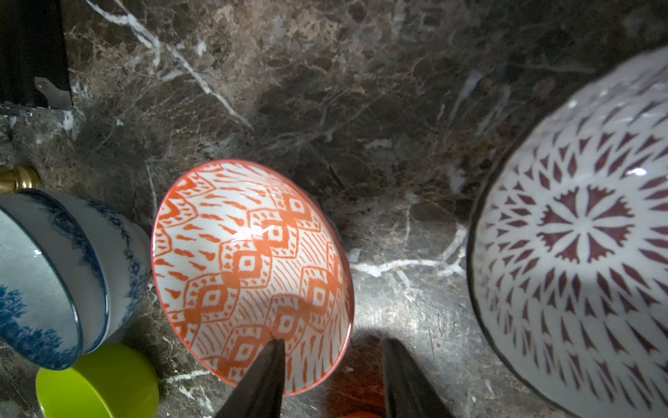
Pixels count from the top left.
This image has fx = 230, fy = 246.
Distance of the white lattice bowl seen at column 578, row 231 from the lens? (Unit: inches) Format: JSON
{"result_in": 4.3}

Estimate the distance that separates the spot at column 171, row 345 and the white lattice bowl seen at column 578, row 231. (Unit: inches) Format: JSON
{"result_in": 12.6}

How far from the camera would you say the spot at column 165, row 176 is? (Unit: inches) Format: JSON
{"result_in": 7.6}

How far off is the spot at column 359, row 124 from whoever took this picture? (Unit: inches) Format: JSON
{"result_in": 5.5}

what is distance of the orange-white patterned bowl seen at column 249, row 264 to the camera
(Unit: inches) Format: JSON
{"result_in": 5.9}

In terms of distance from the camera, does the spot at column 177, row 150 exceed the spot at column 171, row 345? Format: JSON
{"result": false}

